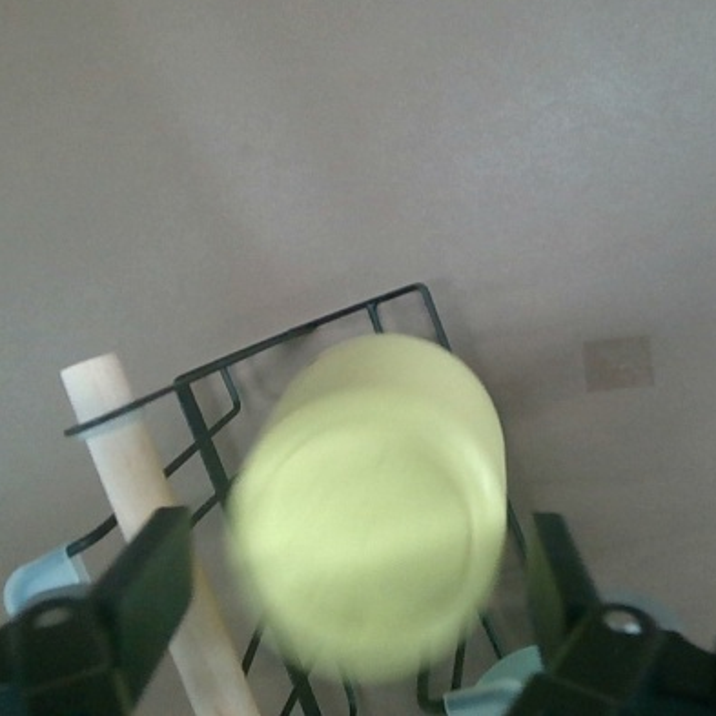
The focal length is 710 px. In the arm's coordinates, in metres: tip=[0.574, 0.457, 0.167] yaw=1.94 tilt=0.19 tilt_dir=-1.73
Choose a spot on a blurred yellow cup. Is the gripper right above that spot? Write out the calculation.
Blurred yellow cup: pixel (367, 507)
Going straight down, the gripper lands at: (364, 538)
Offset right in the picture ≈ 0.002 m
Offset up in the picture ≈ 0.009 m
Picture right, in the arm's axes = (cos(yaw), sin(yaw)) = (cos(1.94), sin(1.94)) = (-0.361, 0.933)
Picture up, in the arm's axes = (-sin(yaw), cos(yaw)) = (-0.933, -0.361)
Move = offset right × picture right + offset up × picture up = 0.002 × (-0.361, 0.933) + 0.009 × (-0.933, -0.361) = (-0.009, -0.001) m
Target = tip + move = (0.574, 0.457) + (-0.009, -0.001) = (0.565, 0.456) m
Distance to move = √((-0.009)² + (-0.001)²) = 0.009 m
Lined up (within 0.02 m)? 0.009 < 0.02, so yes
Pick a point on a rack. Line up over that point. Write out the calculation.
Rack: pixel (314, 337)
Going straight down, the gripper lands at: (364, 538)
Offset right in the picture ≈ -0.062 m
Offset up in the picture ≈ 0.029 m
Picture right, in the arm's axes = (cos(yaw), sin(yaw)) = (cos(1.94), sin(1.94)) = (-0.361, 0.933)
Picture up, in the arm's axes = (-sin(yaw), cos(yaw)) = (-0.933, -0.361)
Move = offset right × picture right + offset up × picture up = -0.062 × (-0.361, 0.933) + 0.029 × (-0.933, -0.361) = (-0.005, -0.068) m
Target = tip + move = (0.574, 0.457) + (-0.005, -0.068) = (0.569, 0.389) m
Distance to move = √((-0.005)² + (-0.068)²) = 0.068 m
Lined up before the move (within 0.02 m)? 0.068 ≥ 0.02, so no
